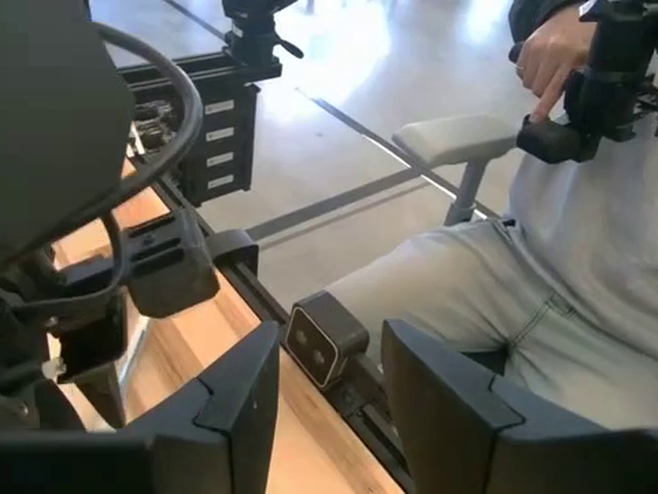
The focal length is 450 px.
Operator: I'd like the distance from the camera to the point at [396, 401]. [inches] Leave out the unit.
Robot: 3.8
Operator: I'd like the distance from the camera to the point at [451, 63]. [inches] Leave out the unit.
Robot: 131.1
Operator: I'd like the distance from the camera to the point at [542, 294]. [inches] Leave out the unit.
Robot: 25.9
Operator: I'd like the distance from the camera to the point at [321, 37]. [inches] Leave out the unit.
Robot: 133.4
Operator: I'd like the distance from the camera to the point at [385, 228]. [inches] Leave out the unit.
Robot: 70.6
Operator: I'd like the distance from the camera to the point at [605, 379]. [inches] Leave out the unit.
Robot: 22.8
